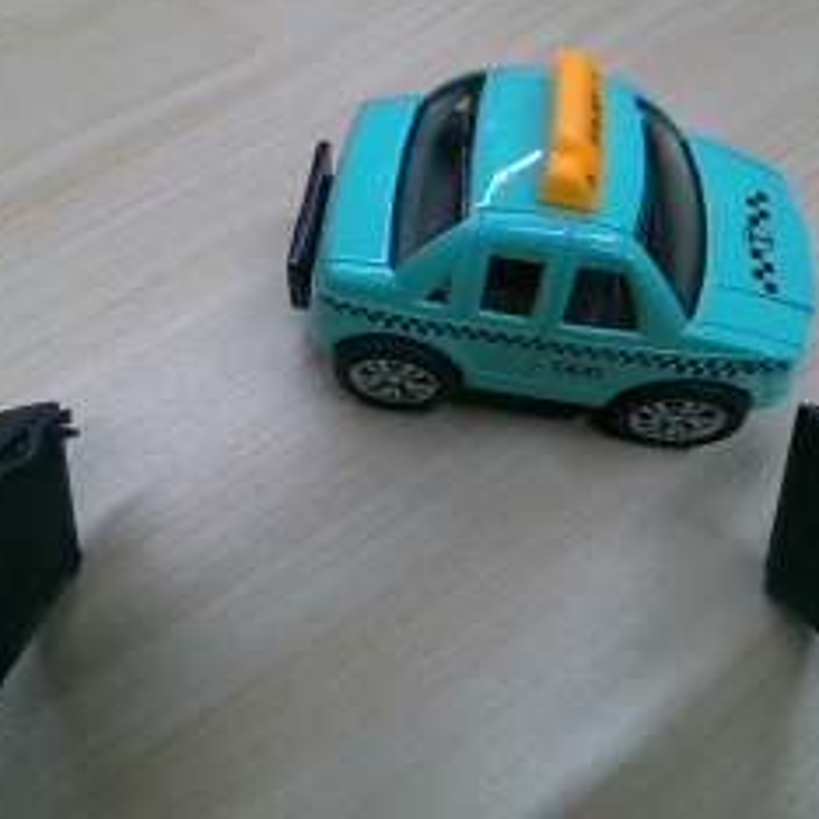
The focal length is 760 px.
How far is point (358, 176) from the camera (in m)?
0.101
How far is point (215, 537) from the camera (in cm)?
10.1
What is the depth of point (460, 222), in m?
0.088
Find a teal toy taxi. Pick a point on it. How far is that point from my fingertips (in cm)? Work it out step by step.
Where the fingertips would meet: pixel (418, 449), depth ≈ 11.4 cm
Teal toy taxi: pixel (558, 257), depth ≈ 8.7 cm
Forward = object depth − fingertip depth = 8.7 − 11.4 = -2.7 cm
Right of the fingertips ≈ 1.4 cm
Down from the fingertips ≈ -2.4 cm
Straight-line distance = √(forward² + right² + down²) = √((-2.7)² + 1.4² + (-2.4)²) = 3.9 cm
